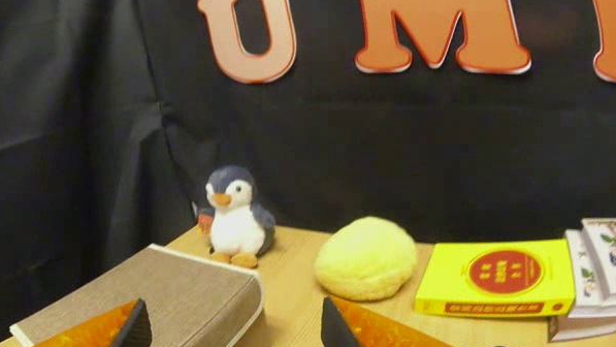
Would you say the small plush penguin seen at (238, 216) or the yellow book seen at (496, 278) is farther from the camera? The small plush penguin.
Would you say the fluffy yellow ball-shaped cushion seen at (364, 258) or point (406, 18) is farther from the camera? Point (406, 18).
Would you say point (370, 272) or point (355, 45) is farther from the camera? Point (355, 45).
Would you say point (459, 20) or point (34, 214) is farther from the camera? Point (34, 214).
is point (292, 77) further away than 0.6 meters from cam
True or false? True.
camera to point (37, 72) distance pls
Measure in metres. 0.684 meters.
Estimate the real-world distance between the fluffy yellow ball-shaped cushion seen at (364, 258) and the yellow book seen at (496, 278). Measure in metres. 0.232 meters.
